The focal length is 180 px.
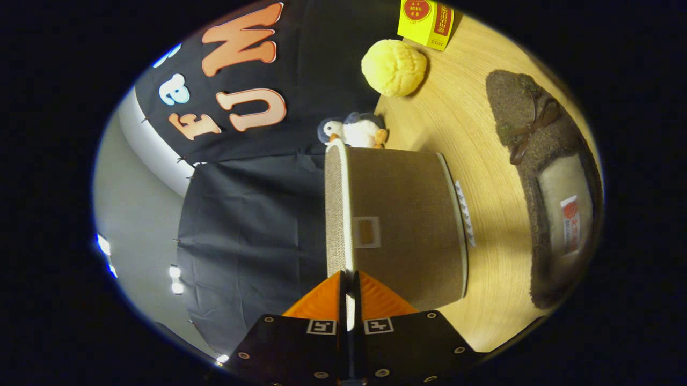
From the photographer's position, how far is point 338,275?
0.127 m

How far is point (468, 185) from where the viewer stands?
21.2 centimetres

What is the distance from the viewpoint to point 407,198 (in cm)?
18.3

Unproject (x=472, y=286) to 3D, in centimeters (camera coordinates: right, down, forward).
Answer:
(18.0, 14.4, 18.0)

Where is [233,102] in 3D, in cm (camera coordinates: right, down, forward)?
(-49.7, -48.3, 51.9)

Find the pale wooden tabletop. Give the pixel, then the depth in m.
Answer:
[461, 123], 0.204 m

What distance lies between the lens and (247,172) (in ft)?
3.324

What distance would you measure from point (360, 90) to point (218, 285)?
1352 millimetres

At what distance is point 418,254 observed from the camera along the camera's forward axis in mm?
166

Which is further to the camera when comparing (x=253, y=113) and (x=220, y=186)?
(x=220, y=186)

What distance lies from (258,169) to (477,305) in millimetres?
1206

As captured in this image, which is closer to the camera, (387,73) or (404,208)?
(404,208)

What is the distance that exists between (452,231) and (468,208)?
0.059 m

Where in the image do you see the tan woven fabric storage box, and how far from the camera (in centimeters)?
(408, 225), 17.4 centimeters

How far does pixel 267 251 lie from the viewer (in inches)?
32.92

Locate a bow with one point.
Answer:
[532,130]

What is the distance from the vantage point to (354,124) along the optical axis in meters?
0.465

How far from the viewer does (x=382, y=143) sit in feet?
1.676

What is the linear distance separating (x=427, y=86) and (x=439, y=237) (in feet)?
1.064

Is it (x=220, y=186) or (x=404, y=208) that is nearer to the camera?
(x=404, y=208)
